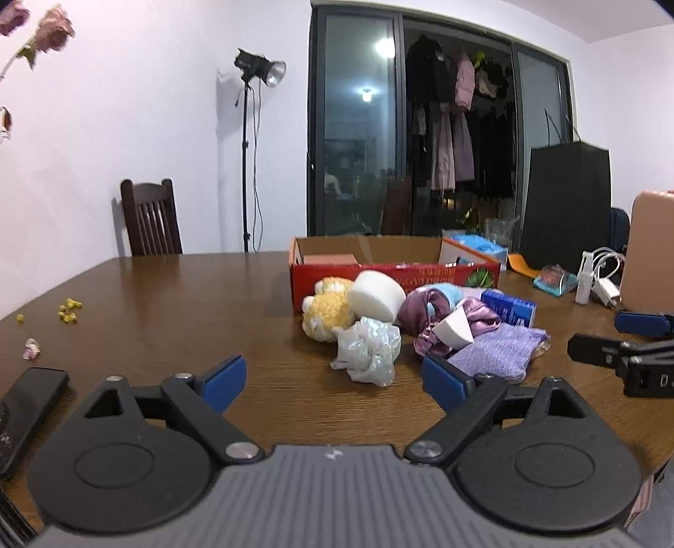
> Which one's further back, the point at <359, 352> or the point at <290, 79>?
the point at <290, 79>
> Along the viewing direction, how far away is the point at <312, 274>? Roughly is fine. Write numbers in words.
forty-two centimetres
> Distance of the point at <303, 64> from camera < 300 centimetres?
yep
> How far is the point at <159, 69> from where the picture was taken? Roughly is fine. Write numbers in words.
ninety-one centimetres
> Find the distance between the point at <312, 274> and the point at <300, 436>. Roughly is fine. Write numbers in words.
twenty-four centimetres
